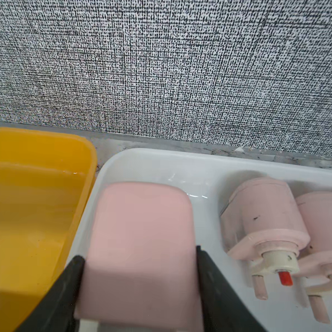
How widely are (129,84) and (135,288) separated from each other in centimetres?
31.5

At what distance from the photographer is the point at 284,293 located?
241 millimetres

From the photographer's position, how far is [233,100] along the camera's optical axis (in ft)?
1.13

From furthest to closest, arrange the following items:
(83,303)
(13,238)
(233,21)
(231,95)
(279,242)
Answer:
(231,95), (233,21), (13,238), (279,242), (83,303)

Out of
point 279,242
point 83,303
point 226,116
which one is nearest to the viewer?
point 83,303

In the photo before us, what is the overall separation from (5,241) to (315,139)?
0.54 metres

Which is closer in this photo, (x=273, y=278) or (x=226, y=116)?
(x=273, y=278)

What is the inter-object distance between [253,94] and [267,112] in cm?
4.5

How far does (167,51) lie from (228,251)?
0.28 meters

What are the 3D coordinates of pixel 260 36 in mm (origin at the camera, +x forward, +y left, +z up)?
(277, -126, 167)

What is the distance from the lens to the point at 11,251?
22.3 centimetres

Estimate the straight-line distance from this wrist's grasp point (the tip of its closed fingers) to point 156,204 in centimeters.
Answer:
3.2

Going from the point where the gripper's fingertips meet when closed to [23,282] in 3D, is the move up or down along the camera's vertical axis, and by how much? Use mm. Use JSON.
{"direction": "down", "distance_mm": 86}

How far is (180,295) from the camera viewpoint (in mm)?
82

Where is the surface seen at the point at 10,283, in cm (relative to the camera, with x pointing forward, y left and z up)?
(20.4, 19.3, -13.6)

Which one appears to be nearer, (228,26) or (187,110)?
(228,26)

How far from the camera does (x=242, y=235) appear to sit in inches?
8.18

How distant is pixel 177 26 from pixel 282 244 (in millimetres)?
279

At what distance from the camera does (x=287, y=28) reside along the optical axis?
0.889 feet

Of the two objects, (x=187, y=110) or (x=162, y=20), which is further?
(x=187, y=110)

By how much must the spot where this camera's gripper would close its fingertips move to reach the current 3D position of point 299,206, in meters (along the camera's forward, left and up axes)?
(0.128, -0.153, 0.009)

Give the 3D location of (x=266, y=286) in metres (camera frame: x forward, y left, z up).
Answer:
(0.243, -0.114, -0.130)

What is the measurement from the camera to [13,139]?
256mm

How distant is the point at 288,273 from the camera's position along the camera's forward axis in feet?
0.62

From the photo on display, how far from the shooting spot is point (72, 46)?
0.28 metres

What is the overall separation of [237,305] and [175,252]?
0.03 meters

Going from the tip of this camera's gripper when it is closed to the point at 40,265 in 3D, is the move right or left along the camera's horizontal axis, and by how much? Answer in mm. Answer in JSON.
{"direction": "left", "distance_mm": 148}
